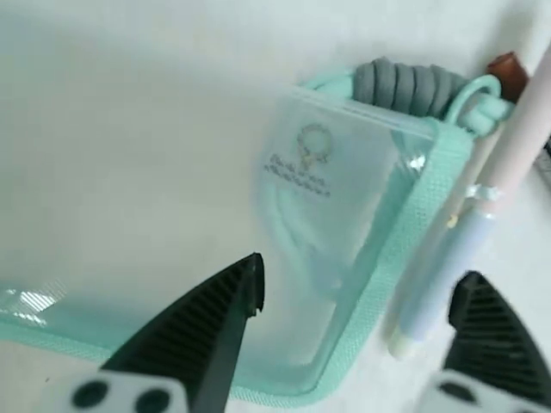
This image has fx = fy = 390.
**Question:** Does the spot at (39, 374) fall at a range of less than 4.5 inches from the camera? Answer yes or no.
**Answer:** no

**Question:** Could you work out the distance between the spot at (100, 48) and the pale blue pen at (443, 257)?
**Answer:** 5.8 inches

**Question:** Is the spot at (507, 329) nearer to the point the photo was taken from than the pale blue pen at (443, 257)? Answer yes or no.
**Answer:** yes

